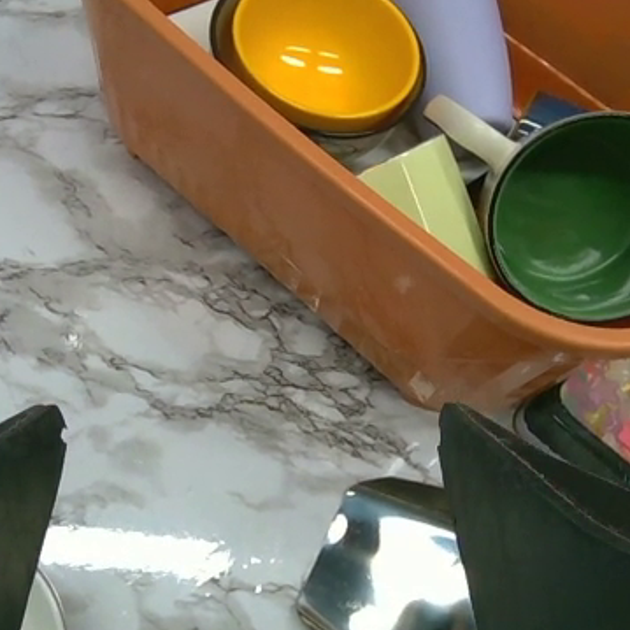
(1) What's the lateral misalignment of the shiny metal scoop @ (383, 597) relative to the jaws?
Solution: Right 6.7 centimeters.
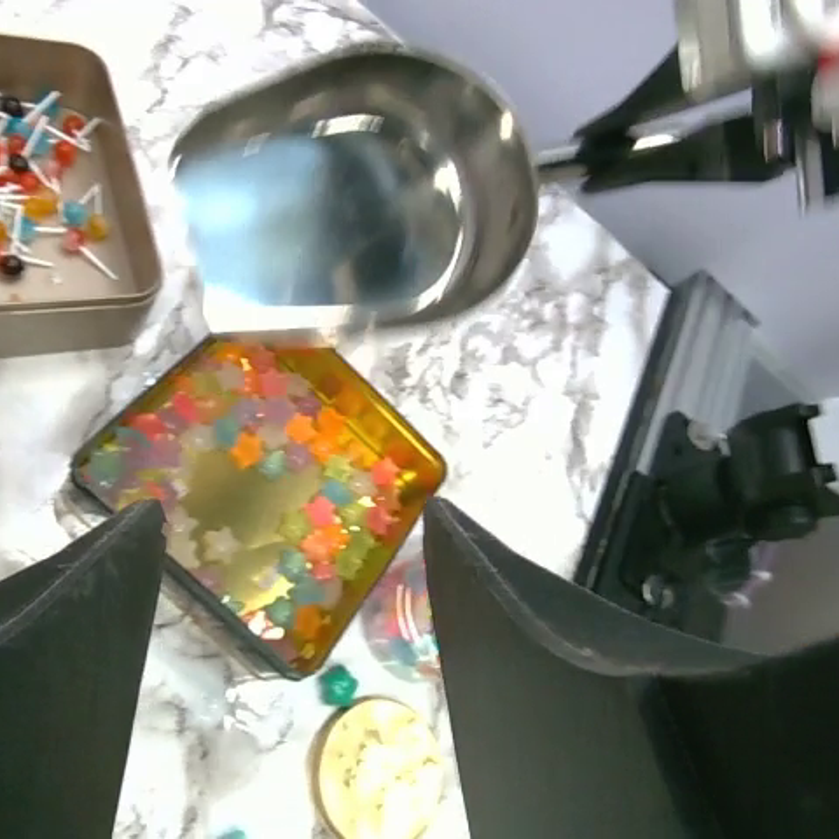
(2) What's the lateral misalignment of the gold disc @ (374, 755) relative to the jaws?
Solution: Right 3.9 centimeters.
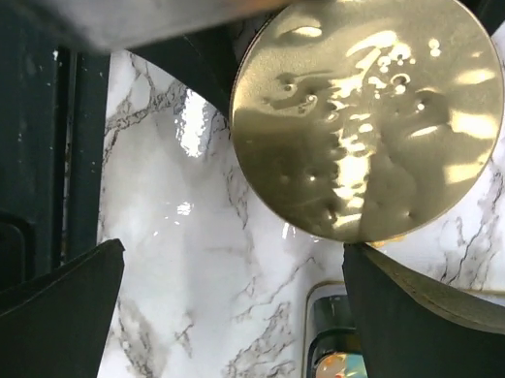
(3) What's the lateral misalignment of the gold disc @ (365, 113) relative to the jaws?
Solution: Right 4.2 centimeters.
